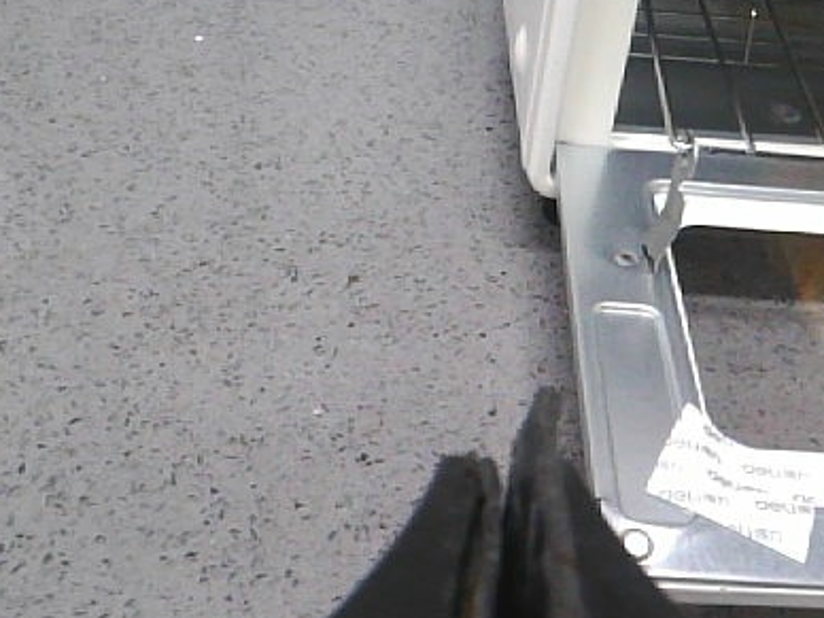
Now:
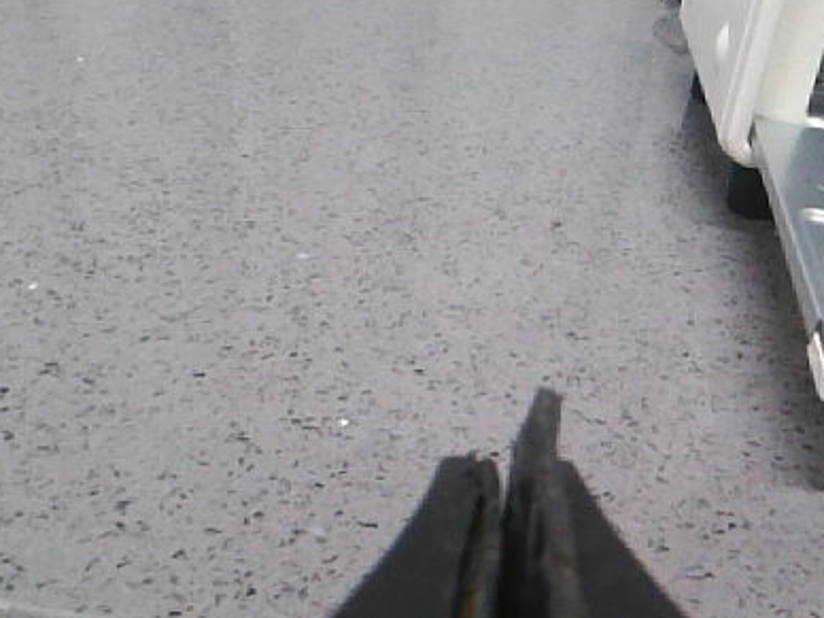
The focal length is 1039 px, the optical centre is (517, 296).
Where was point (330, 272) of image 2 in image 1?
[95, 411]
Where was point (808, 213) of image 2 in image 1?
[601, 307]
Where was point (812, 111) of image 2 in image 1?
[618, 125]
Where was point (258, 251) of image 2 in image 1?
[11, 391]
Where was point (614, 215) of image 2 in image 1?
[420, 251]
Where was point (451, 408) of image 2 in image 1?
[227, 607]
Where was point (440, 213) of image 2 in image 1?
[225, 284]
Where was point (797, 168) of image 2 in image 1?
[595, 232]
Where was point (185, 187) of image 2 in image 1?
out of view
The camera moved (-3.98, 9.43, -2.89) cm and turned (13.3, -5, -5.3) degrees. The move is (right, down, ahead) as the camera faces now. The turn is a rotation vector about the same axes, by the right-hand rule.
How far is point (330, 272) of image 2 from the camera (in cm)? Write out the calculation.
Match in image 1: (95, 411)
Lens distortion: small
With the camera's turn undone = (95, 411) rotated by (-13.3, 5, 5.3) degrees = (159, 621)
Shift in y = 621 - 272 = 349 px
Pixels from centre = 621 - 296 = 325 px
Depth = (focal length * move down - pixels from centre * move ahead) / shift = (1039 * 9.43 - 325 * (-2.89)) / 349 = (9797.77 - (-939.25)) / 349 = 10737.02 / 349 = 30.8 cm
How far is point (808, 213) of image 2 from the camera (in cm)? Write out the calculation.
Match in image 1: (601, 307)
Lens distortion: small
With the camera's turn undone = (601, 307) rotated by (-13.3, 5, 5.3) degrees = (685, 567)
Shift in y = 567 - 213 = 354 px
Pixels from centre = 567 - 296 = 271 px
Depth = (focal length * move down - pixels from centre * move ahead) / shift = (1039 * 9.43 - 271 * (-2.89)) / 354 = (9797.77 - (-783.19)) / 354 = 10580.96 / 354 = 29.9 cm
